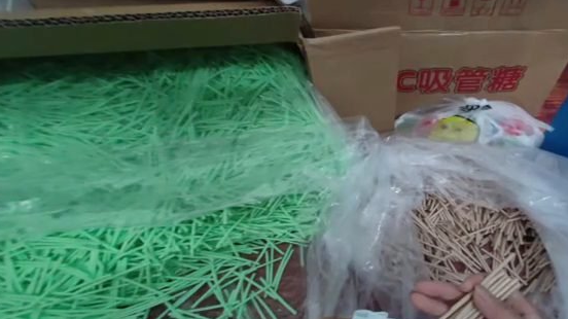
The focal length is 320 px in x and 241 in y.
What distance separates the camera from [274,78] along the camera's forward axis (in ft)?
1.689

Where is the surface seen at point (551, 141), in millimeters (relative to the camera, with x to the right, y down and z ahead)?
(463, -47, 466)

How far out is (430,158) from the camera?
0.426 metres

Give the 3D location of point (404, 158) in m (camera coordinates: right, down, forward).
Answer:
(0.162, -0.003, 0.420)

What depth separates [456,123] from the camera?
1.640 feet

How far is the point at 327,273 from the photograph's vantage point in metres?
0.390

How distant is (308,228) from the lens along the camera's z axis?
0.483m

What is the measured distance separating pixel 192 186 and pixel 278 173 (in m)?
0.102

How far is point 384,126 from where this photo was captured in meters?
0.546

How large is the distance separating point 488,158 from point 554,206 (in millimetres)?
116

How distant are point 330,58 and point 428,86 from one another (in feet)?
0.852

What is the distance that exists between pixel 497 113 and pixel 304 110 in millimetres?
345

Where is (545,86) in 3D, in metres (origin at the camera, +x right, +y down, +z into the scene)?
(0.544, -0.213, 0.571)

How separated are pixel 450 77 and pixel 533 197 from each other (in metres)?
0.347

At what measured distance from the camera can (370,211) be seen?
0.376 m

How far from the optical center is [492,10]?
43.5cm

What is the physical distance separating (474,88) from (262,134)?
1.415 feet

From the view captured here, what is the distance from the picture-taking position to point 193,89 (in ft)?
1.702
